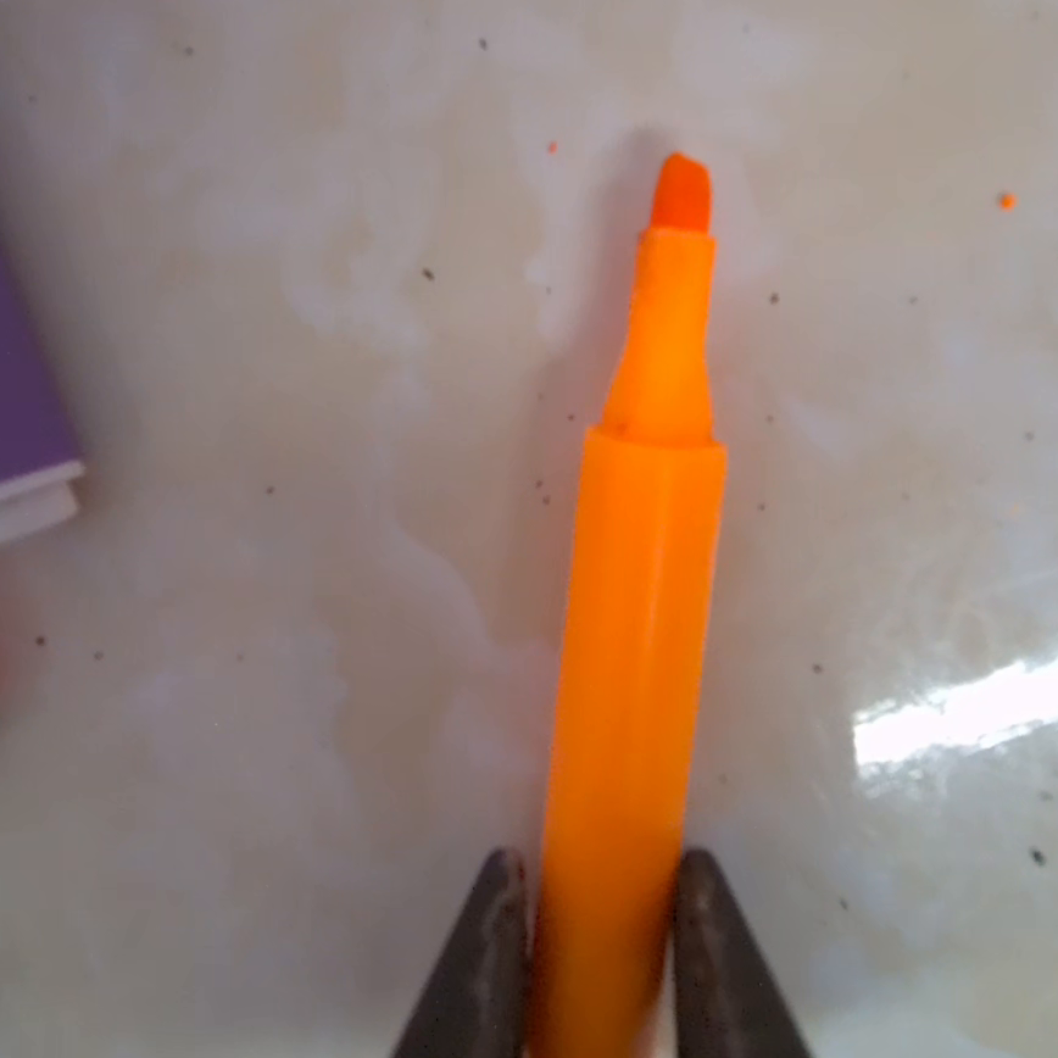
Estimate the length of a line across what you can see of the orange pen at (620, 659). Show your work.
True span ≈ 1.4 cm
Opposite edges: (562, 653), (700, 668)
Span in pixels = √((700 − 562)² + (668 − 653)²) = 139 px
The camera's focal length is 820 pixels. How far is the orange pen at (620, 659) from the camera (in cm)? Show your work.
Depth = focal length × true span ÷ span in pixels = 820 × 1.4 ÷ 139 = 8.3 cm
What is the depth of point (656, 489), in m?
0.080
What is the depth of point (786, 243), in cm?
8.9
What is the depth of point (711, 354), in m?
0.091
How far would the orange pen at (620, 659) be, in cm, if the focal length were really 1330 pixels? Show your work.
Depth = focal length × true span ÷ span in pixels = 1330 × 1.4 ÷ 139 = 13.4 cm
